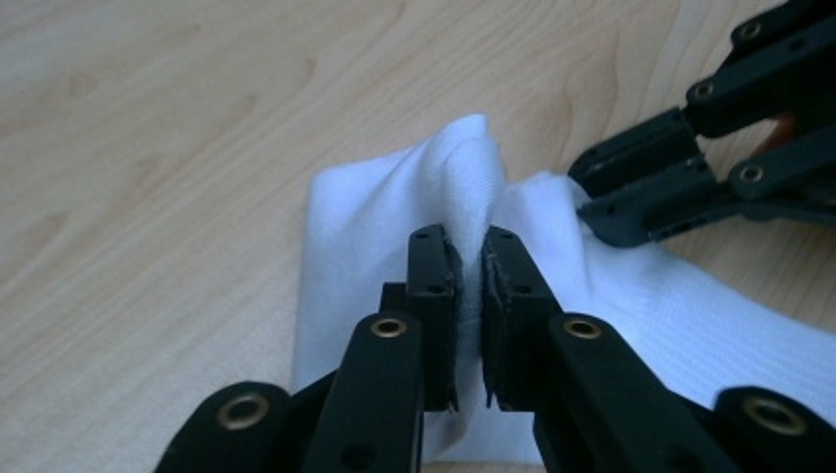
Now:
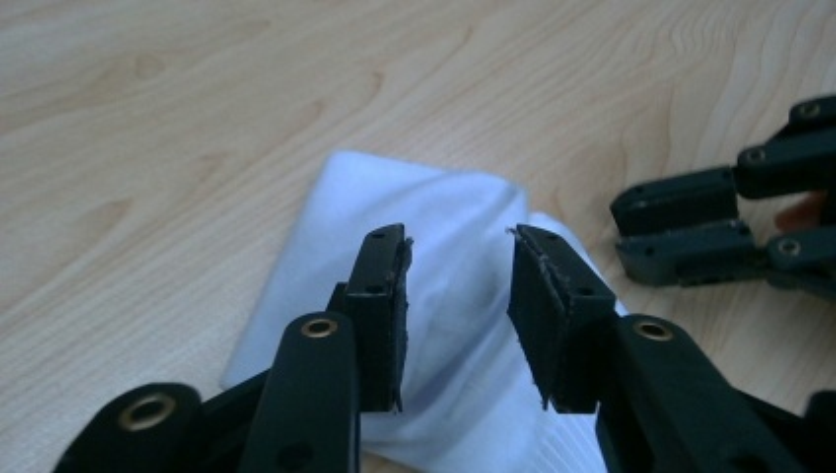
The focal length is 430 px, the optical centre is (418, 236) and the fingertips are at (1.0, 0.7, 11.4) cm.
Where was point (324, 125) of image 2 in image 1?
[257, 116]
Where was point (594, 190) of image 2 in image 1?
[538, 142]
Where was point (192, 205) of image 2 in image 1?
[128, 209]
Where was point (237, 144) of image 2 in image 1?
[171, 146]
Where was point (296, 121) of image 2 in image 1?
[229, 116]
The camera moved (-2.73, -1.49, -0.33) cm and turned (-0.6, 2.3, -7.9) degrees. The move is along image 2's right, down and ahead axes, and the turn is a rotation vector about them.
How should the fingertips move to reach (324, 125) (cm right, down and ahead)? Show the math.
Match in image 1: (257, 116)
Lens distortion: small
With the camera's turn undone = (257, 116) rotated by (0.6, -2.3, 7.9) degrees = (255, 87)
Parallax in x = 255 - 324 = -69 px
Pixels from centre = 255 - 418 = -163 px
Depth = (focal length × move right - pixels from centre × move ahead) / parallax = (430 × (-2.73) - (-163) × (-0.33)) / (-69) = (-1173.9 - 53.79) / (-69) = -1227.69 / (-69) = 17.8 cm
Right of the camera = (x - centre x) × depth / focal length = (324 - 418) × 17.8 / 430 = -3.9 cm
Down from the camera = (y - centre y) × depth / focal length = (125 - 236) × 17.8 / 430 = -4.6 cm
Offset = (right, down, depth) - fingertips = (-3.9, -4.6, 17.8) - (1.0, 0.7, 11.4) = (-4.9, -5.3, 6.4) cm
Would the fingertips close on that exact spot? no
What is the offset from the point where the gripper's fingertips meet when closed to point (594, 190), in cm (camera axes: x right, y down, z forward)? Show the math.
Match in image 1: (538, 142)
Lens distortion: small
With the camera's turn undone = (538, 142) rotated by (0.6, -2.3, 7.9) degrees = (532, 154)
Parallax in x = 532 - 594 = -62 px
Pixels from centre = 532 - 418 = 114 px
Depth = (focal length × move right - pixels from centre × move ahead) / parallax = (430 × (-2.73) - 114 × (-0.33)) / (-62) = (-1173.9 - (-37.62)) / (-62) = -1136.28 / (-62) = 18.3 cm
Right of the camera = (x - centre x) × depth / focal length = (594 - 418) × 18.3 / 430 = 7.5 cm
Down from the camera = (y - centre y) × depth / focal length = (190 - 236) × 18.3 / 430 = -2.0 cm
Offset = (right, down, depth) - fingertips = (7.5, -2.0, 18.3) - (1.0, 0.7, 11.4) = (6.5, -2.7, 6.9) cm
Would the fingertips close on that exact spot? no
